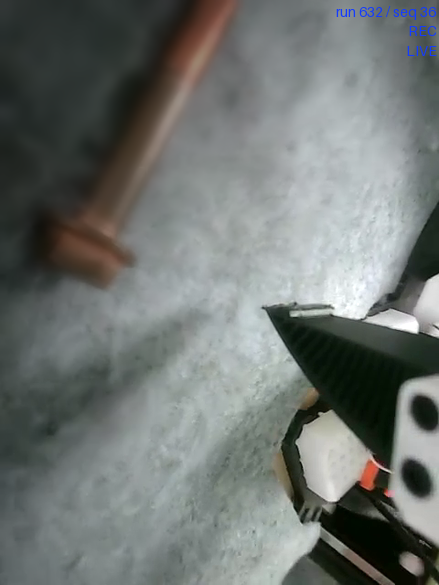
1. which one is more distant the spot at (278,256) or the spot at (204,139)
The spot at (278,256).
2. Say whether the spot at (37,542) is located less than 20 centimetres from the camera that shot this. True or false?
True
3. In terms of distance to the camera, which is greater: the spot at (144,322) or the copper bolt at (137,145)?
That's the spot at (144,322).
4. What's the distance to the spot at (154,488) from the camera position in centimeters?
Roughly 15.3 centimetres from the viewpoint.
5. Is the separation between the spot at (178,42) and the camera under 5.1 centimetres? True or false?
False
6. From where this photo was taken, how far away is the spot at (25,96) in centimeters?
Roughly 9.1 centimetres from the viewpoint.
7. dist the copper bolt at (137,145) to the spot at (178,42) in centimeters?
Looks like 2.9 centimetres.
